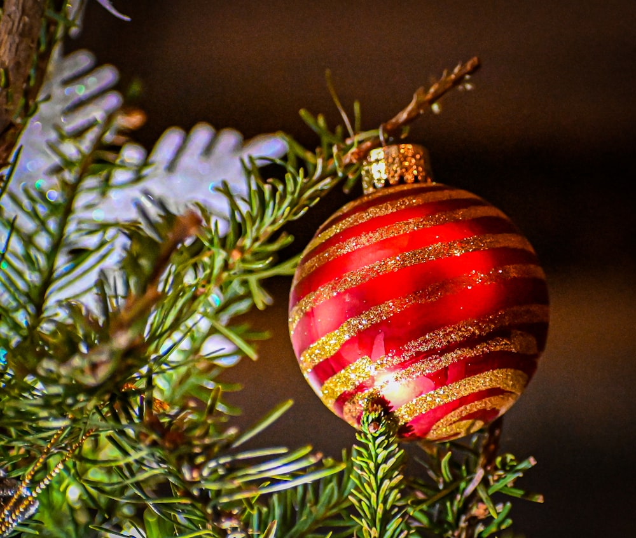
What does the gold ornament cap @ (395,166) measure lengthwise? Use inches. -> 0.7 inches
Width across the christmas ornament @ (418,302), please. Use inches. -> 2.8 inches
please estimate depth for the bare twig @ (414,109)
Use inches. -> 10.4 inches
